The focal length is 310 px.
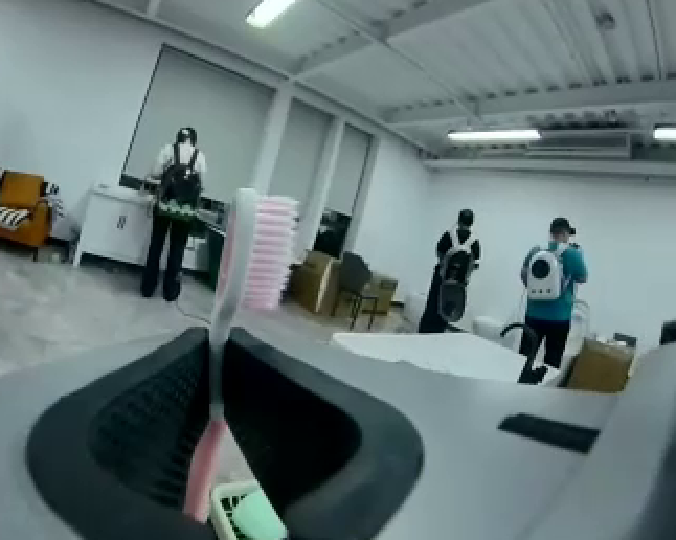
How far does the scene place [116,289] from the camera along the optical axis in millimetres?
2183

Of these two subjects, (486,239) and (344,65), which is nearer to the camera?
(344,65)

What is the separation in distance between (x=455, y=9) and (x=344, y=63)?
64.92 inches

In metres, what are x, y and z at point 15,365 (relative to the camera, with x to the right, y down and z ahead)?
(-1.342, 0.562, 0.963)

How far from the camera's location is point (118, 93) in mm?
2303

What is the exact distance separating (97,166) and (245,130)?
6.039 feet

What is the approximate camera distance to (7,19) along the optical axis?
3.980 feet

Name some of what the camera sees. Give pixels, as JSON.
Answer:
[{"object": "pink toothbrush", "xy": [262, 248]}]

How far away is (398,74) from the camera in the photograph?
3260 millimetres

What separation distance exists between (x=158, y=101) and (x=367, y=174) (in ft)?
10.366

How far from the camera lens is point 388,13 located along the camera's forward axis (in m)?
2.194

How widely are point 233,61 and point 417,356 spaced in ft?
11.421

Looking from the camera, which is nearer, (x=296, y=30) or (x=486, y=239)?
(x=296, y=30)

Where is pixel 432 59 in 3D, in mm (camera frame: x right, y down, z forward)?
(1089, -1971, 2835)

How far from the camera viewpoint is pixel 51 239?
2300mm

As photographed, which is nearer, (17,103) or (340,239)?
(17,103)

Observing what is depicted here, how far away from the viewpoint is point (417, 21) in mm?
2101

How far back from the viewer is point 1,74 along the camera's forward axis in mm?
1407
